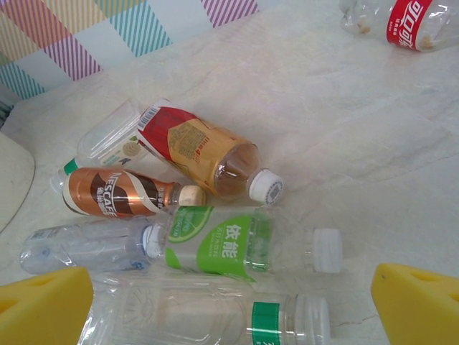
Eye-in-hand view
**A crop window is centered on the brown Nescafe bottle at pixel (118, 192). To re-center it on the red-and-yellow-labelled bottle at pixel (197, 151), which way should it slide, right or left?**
right

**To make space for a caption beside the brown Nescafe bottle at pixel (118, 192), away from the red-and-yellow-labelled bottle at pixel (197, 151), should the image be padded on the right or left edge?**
left

